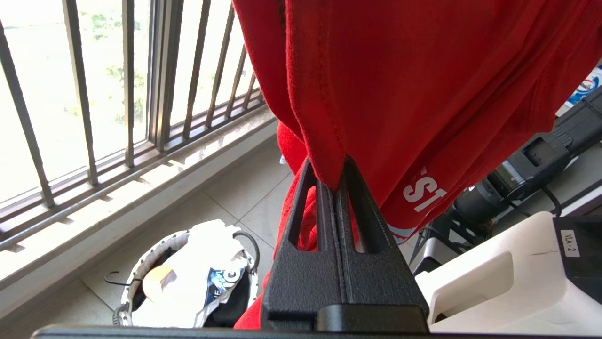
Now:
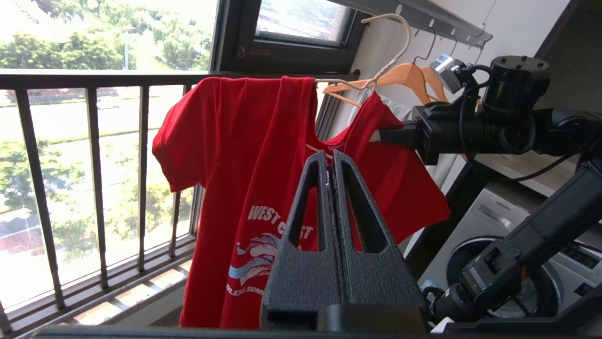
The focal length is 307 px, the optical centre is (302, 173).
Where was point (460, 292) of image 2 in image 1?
[486, 185]
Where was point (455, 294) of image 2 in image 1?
[482, 188]
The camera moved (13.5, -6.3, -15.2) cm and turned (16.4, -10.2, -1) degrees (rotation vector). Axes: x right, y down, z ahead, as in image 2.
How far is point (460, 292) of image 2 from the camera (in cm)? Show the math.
Same point in image 1: (486, 185)
Lens distortion: small
Without the rotation = (486, 185) rotated by (-16.4, 10.2, 1) degrees = (584, 290)
Shift in x = 584 - 460 = 124 px
Pixels from centre = 584 - 302 = 282 px
Depth = (focal length * move right - pixels from centre * move ahead) / shift = (307 * 13.5 - 282 * (-15.2)) / 124 = (4144.5 - (-4286.4)) / 124 = 8430.9 / 124 = 68.0 cm
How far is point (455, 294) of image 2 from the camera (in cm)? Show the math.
Same point in image 1: (482, 188)
Lens distortion: small
Without the rotation = (482, 188) rotated by (-16.4, 10.2, 1) degrees = (580, 294)
Shift in x = 580 - 455 = 125 px
Pixels from centre = 580 - 302 = 278 px
Depth = (focal length * move right - pixels from centre * move ahead) / shift = (307 * 13.5 - 278 * (-15.2)) / 125 = (4144.5 - (-4225.6)) / 125 = 8370.1 / 125 = 67.0 cm
